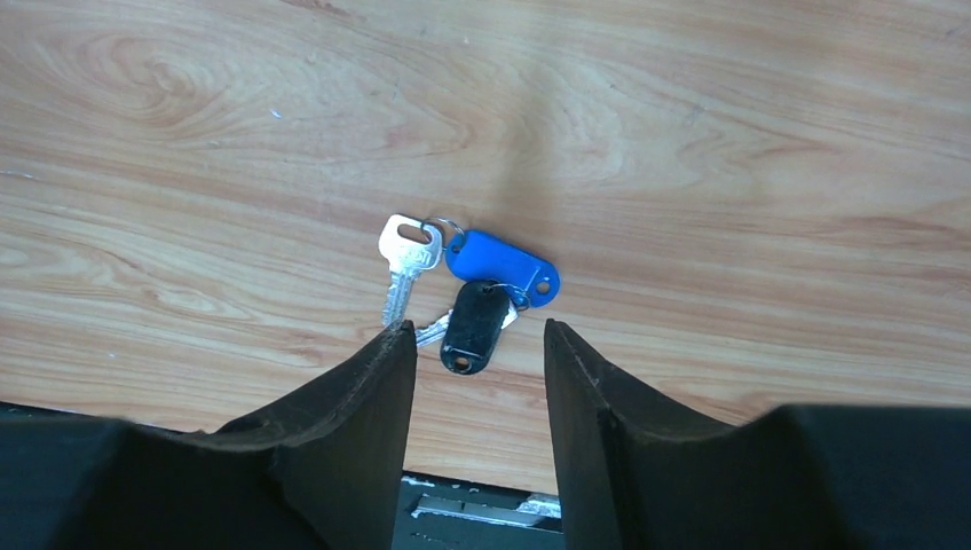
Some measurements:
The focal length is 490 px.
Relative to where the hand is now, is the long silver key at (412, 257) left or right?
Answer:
Left.
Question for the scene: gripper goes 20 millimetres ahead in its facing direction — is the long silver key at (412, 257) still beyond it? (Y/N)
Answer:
Y.
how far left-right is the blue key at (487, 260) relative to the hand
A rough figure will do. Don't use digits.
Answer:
Eight millimetres right.
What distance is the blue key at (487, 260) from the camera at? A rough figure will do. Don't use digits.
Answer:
One hundred ninety-seven millimetres.
